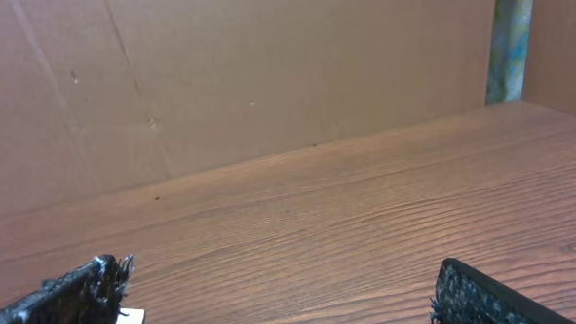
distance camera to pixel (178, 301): 34.5 centimetres.
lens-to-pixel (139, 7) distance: 51.6 centimetres.
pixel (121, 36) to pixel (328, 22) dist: 36.1 centimetres.
